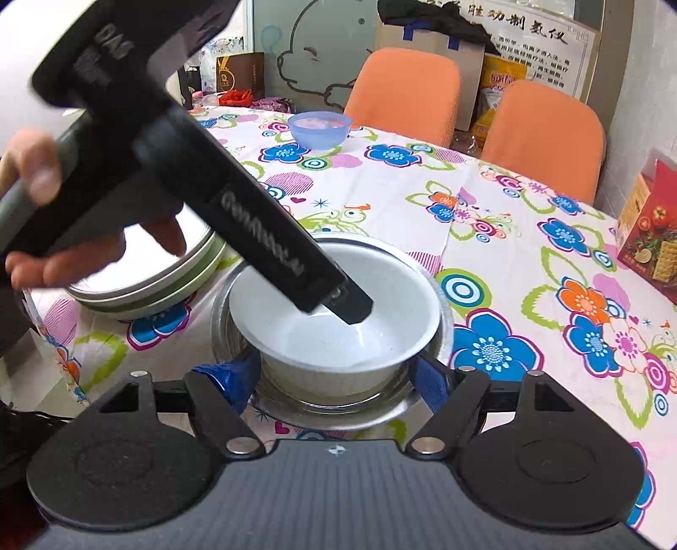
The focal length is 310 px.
Is the spot at pixel 464,197 further away from the camera than the spot at pixel 311,432? Write 1 for yes and 0 for no.
Answer: 1
Give a pixel on a steel bowl, and its distance along the optical axis in inches.
Answer: 326,408, 5.1 inches
How far from the spot at pixel 354,267 is the spot at pixel 567,198? Answer in inches. Use a full sentence.
Answer: A string stretched from the spot at pixel 567,198 to the spot at pixel 354,267 would measure 18.4 inches.
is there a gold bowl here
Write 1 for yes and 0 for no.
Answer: 0
Tell me if the small blue bowl is nearer to the camera than 9 inches. Write 1 for yes and 0 for no.
Answer: 0
